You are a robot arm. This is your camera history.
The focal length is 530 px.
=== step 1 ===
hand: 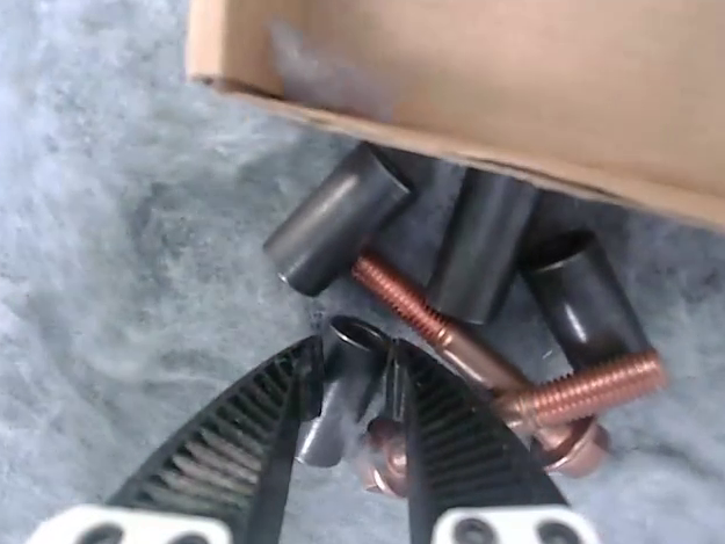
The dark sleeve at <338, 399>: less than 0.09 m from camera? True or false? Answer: False.
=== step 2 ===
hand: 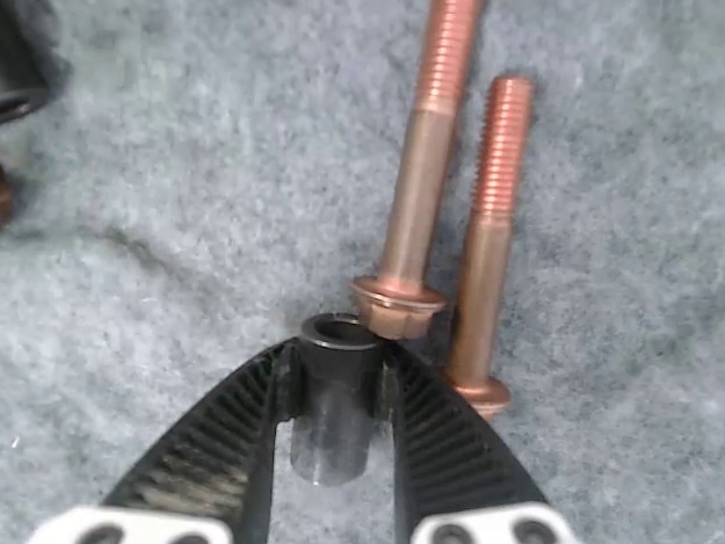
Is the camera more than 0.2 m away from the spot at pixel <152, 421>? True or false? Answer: False.
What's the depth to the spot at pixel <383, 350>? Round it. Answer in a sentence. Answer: The spot at pixel <383, 350> lies at roughly 0.12 m from the camera.
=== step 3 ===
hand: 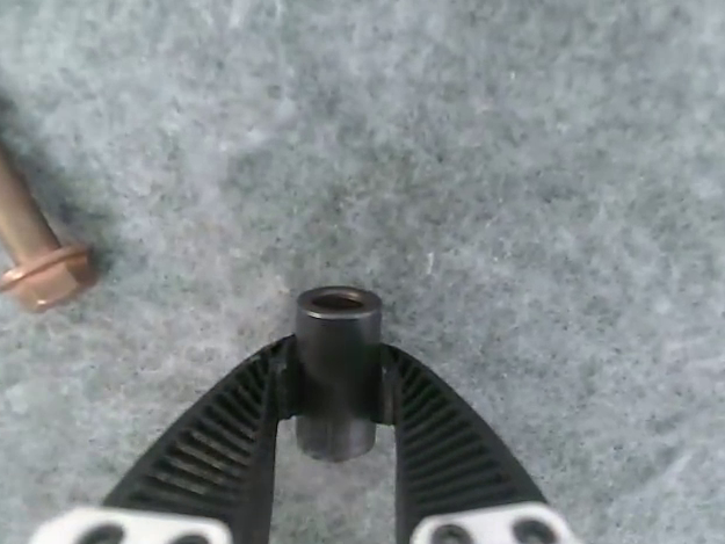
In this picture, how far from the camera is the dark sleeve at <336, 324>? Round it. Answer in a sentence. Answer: The distance from the camera to the dark sleeve at <336, 324> comes out to 0.10 m.
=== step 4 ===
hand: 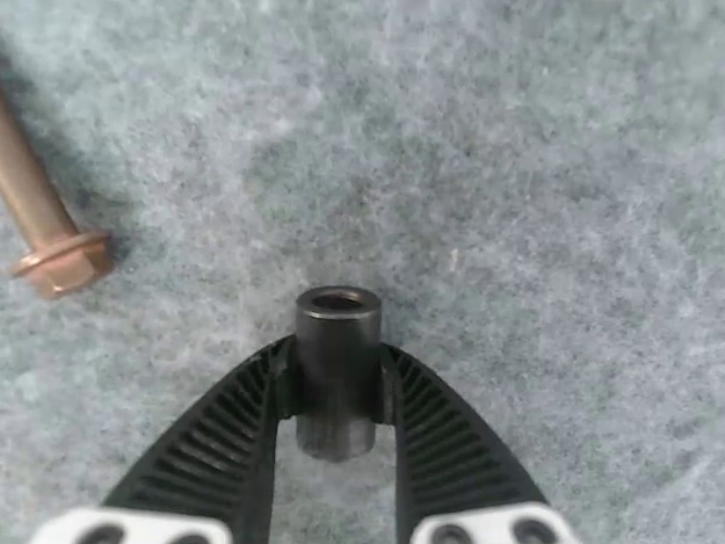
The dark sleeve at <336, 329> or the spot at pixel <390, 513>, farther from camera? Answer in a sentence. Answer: Of the dark sleeve at <336, 329> and the spot at pixel <390, 513>, the camera is farther from the spot at pixel <390, 513>.
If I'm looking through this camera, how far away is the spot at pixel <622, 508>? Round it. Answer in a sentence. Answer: The spot at pixel <622, 508> has a depth from the camera of 0.14 m.
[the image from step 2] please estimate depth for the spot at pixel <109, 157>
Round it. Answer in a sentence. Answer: In camera coordinates, the spot at pixel <109, 157> has a depth of 0.12 m.
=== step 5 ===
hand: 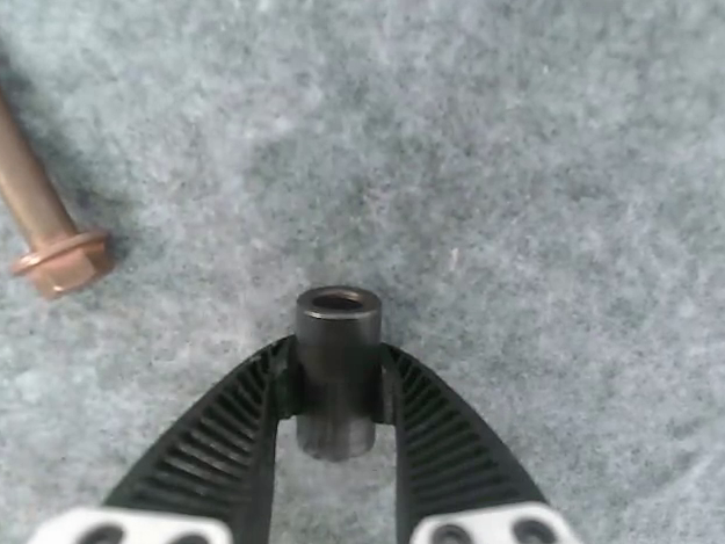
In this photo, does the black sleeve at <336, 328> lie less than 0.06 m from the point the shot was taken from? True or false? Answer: False.
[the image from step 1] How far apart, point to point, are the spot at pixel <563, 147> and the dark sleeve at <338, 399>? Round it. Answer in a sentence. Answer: From the spot at pixel <563, 147> to the dark sleeve at <338, 399> it is 0.09 m.
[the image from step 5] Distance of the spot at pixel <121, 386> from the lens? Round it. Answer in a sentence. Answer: Along the camera's viewing axis, the spot at pixel <121, 386> is 0.13 m out.
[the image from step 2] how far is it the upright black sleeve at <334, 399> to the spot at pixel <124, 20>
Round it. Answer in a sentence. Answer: The estimated distance from the spot at pixel <124, 20> to the upright black sleeve at <334, 399> is 0.10 m.
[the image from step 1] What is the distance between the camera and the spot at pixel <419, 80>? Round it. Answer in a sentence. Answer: The depth at the spot at pixel <419, 80> is 0.14 m.
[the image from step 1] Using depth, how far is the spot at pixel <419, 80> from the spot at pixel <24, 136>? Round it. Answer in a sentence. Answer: The spot at pixel <24, 136> lies at a distance from the spot at pixel <419, 80> of about 0.12 m.
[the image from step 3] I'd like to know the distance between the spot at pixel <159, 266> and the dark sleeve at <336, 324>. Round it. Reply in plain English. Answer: Straight-line distance, the spot at pixel <159, 266> to the dark sleeve at <336, 324>: 0.05 m.
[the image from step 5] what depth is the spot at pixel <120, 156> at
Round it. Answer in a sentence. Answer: The z-distance from the camera to the spot at pixel <120, 156> is 0.11 m.
